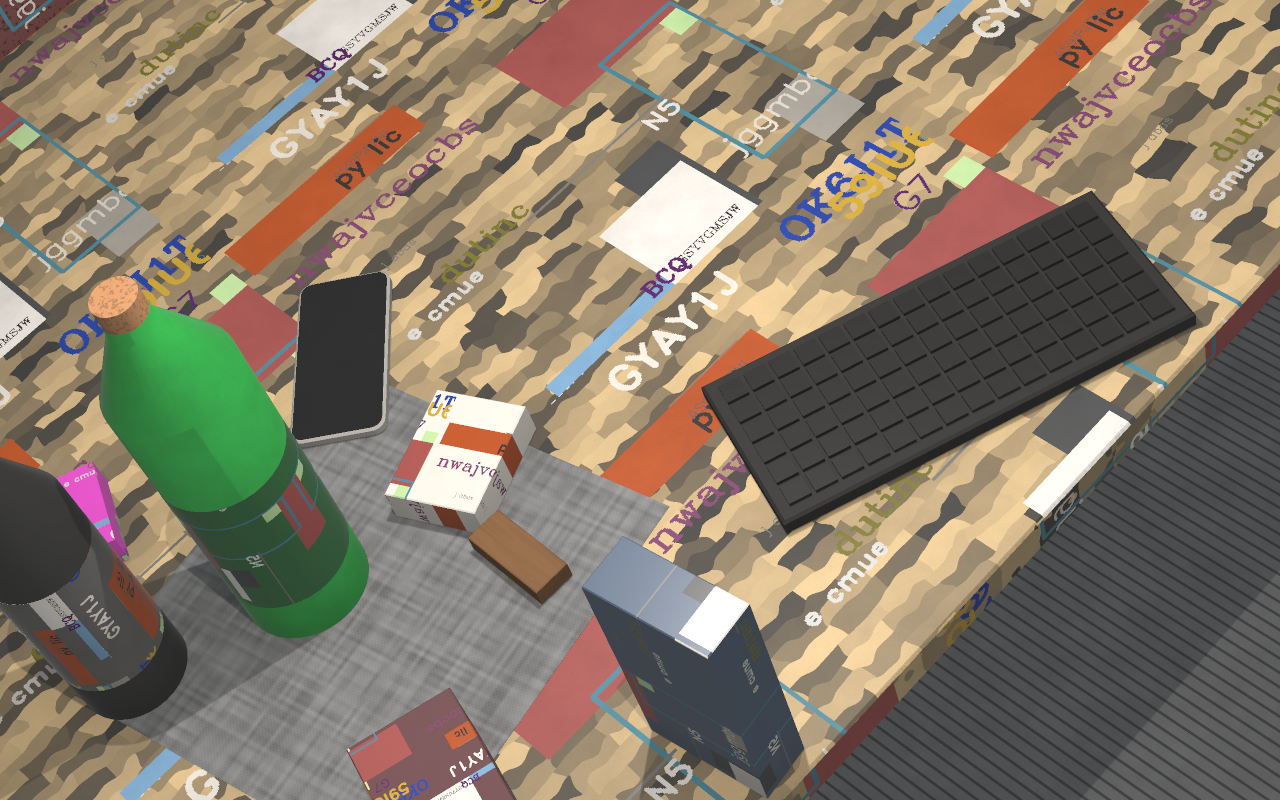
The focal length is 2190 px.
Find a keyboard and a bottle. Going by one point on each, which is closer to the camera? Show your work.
Keyboard: at (944, 359), depth ≈ 143.6 cm
Bottle: at (226, 463), depth ≈ 129.7 cm
Compare the depths: 129.7 < 143.6
Answer: bottle
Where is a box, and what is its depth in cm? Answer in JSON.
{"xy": [695, 665], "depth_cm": 118.7}
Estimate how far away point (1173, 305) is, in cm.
142.2
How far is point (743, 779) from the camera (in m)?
1.299
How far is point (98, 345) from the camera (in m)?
1.649
